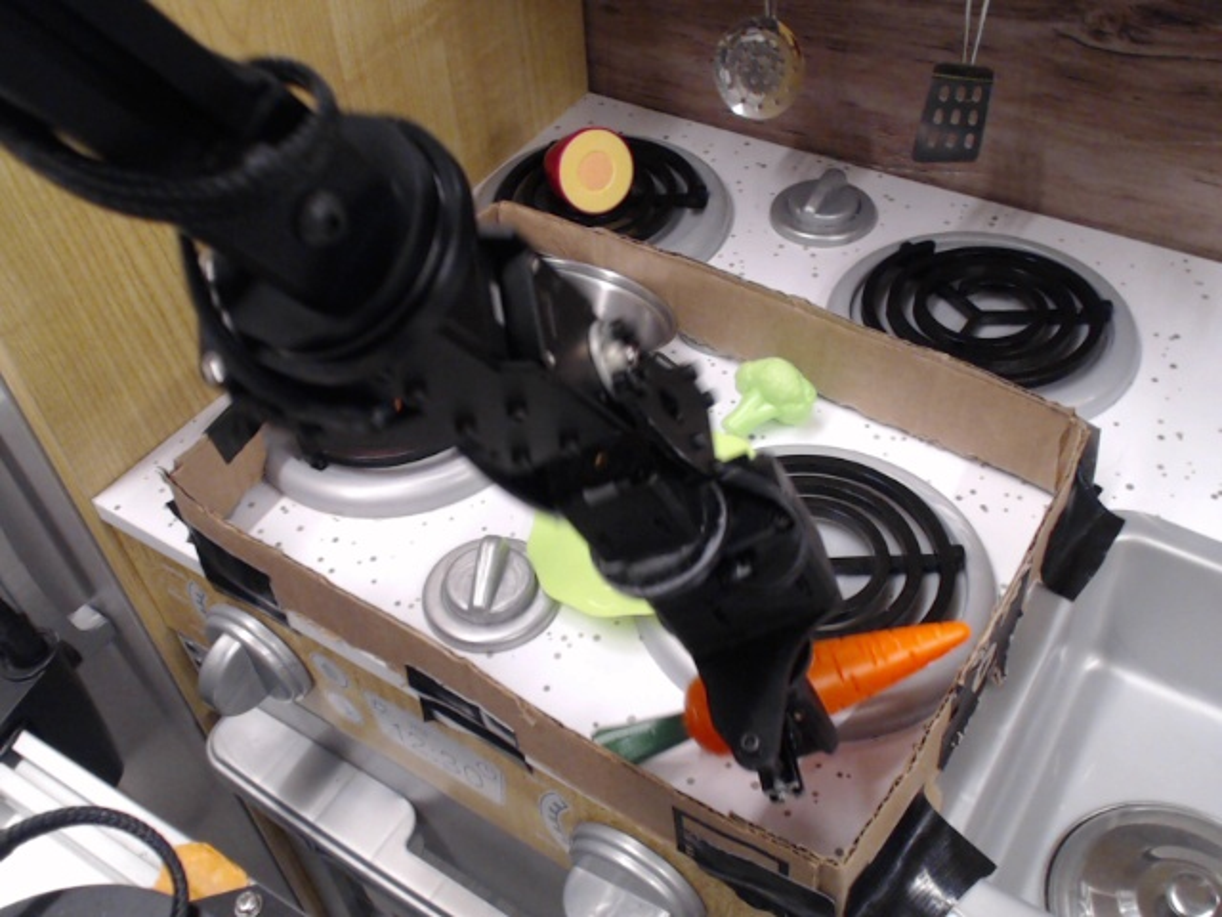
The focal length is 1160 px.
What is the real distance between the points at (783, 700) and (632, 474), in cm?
8.4
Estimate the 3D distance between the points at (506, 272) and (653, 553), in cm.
9.9
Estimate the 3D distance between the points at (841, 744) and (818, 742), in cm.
2.0
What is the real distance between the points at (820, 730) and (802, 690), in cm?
1.5
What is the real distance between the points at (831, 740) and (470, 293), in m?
0.202
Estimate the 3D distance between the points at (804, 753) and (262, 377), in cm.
23.1
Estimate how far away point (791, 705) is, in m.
0.332
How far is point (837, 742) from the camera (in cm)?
35.5
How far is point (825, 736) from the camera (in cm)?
34.4
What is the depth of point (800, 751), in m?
0.365
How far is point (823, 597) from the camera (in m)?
0.320
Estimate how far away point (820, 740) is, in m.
0.343
